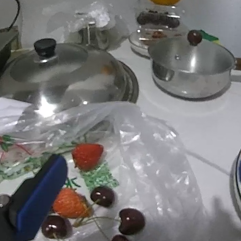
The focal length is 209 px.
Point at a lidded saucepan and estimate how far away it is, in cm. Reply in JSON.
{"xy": [191, 73], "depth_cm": 32.8}
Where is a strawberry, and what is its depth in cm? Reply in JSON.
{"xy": [87, 156], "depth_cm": 23.4}
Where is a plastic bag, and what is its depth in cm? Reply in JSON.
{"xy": [152, 151], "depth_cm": 20.7}
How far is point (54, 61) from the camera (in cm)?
33.2
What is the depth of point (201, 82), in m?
0.34
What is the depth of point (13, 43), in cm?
52.9
